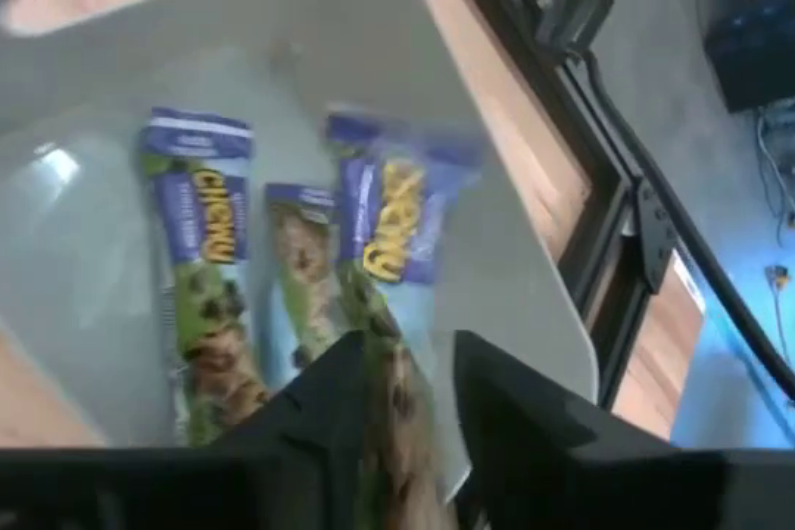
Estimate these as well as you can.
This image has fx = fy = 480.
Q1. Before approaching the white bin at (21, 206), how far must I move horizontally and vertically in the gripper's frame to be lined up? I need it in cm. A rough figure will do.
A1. left 12 cm, up 2 cm

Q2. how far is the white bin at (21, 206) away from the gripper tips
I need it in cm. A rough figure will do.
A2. ~13 cm

